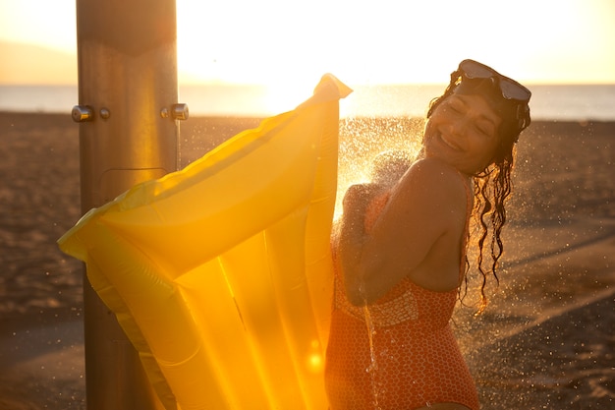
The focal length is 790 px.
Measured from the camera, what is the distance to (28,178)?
570 inches

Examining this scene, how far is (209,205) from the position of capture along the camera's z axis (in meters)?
2.17

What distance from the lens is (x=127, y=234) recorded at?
6.88ft

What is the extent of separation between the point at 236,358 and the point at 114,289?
1.58 ft

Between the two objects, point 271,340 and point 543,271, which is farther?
point 543,271

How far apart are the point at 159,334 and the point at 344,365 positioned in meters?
0.56

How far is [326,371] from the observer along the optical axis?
2484mm

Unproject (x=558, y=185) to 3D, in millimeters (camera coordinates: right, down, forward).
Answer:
(4601, -360, 14492)

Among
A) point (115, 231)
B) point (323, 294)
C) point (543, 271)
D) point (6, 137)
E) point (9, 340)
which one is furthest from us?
point (6, 137)

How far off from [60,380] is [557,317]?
12.3ft

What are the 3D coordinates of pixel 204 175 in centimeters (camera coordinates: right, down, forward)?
(-29, -8, 220)

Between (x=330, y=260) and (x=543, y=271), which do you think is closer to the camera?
(x=330, y=260)

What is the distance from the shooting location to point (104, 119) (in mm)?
2568

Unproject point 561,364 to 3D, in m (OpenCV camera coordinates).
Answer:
(1.68, 1.05, 5.21)

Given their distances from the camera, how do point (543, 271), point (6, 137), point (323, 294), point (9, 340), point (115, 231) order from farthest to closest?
point (6, 137) > point (543, 271) > point (9, 340) > point (323, 294) > point (115, 231)

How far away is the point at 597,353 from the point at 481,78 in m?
3.67

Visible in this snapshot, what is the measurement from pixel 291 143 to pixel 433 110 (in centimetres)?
53

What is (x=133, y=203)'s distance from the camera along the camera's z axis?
211cm

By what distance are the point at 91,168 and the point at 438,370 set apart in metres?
1.29

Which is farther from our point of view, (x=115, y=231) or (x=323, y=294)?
(x=323, y=294)

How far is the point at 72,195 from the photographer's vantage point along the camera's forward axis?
12391 mm

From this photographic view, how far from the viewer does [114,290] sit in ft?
7.15

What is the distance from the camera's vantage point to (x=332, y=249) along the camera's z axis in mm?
2459
